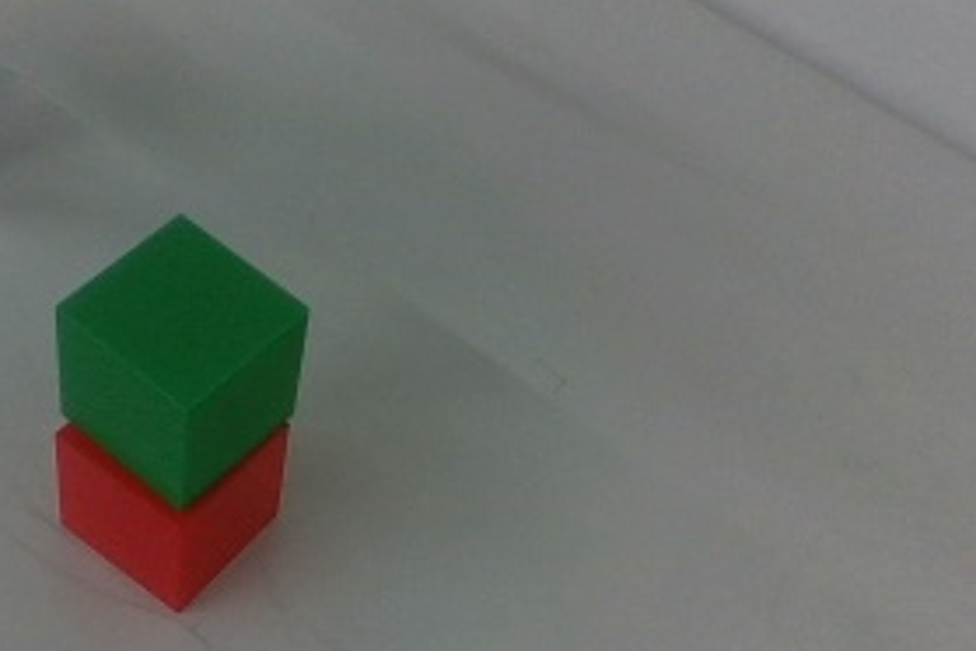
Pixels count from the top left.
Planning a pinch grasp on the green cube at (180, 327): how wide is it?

Approx. 69 millimeters

